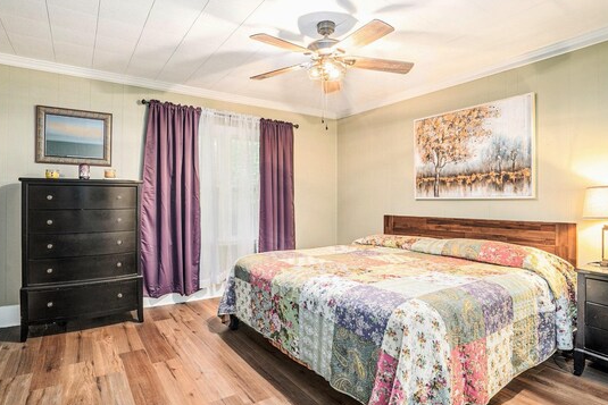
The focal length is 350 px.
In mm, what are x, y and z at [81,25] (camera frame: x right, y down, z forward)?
(-1729, -1375, 2618)

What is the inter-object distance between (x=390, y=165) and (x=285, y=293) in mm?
2660

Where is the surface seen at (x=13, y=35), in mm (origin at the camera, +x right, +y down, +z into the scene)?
(-2415, -1387, 2783)

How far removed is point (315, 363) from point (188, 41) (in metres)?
2.70

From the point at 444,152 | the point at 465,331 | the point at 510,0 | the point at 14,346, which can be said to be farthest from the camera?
the point at 444,152

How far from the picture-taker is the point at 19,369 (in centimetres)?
244

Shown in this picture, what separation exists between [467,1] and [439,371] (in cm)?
230

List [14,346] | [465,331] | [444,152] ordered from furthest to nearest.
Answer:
[444,152] → [14,346] → [465,331]

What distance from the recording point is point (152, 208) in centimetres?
388

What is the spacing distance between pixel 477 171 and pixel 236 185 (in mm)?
2784

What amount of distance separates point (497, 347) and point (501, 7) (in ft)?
7.37

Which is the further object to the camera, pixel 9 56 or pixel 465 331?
pixel 9 56

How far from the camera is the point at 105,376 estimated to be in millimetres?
2393

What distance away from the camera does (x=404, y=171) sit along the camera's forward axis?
4.37 meters

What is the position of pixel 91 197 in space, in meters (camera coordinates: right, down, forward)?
(-1.99, -0.04, 3.19)

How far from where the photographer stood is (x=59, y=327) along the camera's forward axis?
3264mm

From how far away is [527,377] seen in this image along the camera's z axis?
8.11ft

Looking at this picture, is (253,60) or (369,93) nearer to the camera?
(253,60)

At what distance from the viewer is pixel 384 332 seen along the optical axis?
1.76m

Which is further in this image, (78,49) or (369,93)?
(369,93)

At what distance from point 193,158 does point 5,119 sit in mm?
1801

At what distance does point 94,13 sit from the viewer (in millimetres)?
2444

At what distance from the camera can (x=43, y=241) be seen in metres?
2.99
